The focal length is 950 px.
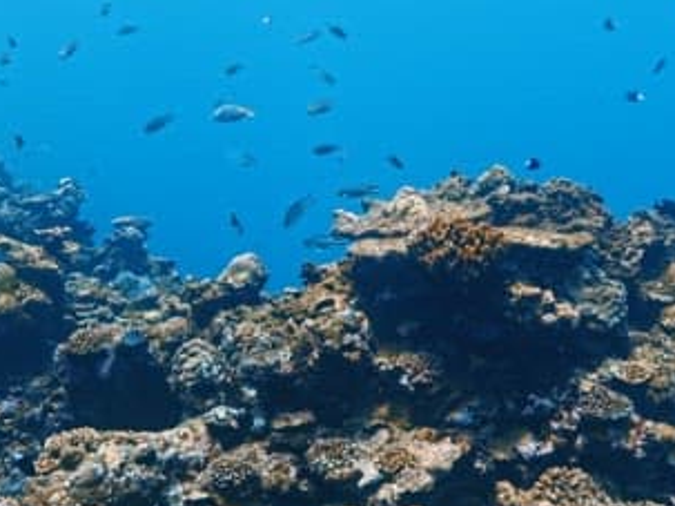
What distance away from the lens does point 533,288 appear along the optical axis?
11.2m

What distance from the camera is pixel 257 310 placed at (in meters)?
12.7

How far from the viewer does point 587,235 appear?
12.9 m

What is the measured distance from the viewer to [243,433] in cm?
1087

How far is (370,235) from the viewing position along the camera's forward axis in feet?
42.5

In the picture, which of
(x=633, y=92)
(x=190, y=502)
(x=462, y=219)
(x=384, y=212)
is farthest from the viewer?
(x=633, y=92)

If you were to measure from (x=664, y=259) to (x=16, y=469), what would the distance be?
392 inches

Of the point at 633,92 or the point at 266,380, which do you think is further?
the point at 633,92

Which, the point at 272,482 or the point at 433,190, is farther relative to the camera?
the point at 433,190

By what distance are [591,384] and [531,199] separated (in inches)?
163

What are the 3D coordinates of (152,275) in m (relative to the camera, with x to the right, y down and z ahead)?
(-4.77, 0.57, 24.38)

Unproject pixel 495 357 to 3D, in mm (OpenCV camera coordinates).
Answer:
(1893, 1252, 11506)

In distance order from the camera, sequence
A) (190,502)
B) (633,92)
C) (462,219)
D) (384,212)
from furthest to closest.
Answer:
(633,92)
(384,212)
(462,219)
(190,502)

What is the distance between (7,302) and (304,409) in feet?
19.0

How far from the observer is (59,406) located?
43.2ft

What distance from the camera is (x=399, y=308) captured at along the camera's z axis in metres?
12.2

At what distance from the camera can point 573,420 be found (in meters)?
10.6

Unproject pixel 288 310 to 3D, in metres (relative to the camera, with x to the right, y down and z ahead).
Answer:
(-0.63, 0.74, 12.18)

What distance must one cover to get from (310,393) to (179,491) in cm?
191

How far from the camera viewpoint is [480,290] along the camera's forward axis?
37.9 ft

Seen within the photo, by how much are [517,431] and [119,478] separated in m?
4.42

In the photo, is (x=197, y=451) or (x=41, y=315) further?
(x=41, y=315)

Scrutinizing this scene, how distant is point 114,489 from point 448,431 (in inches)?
146
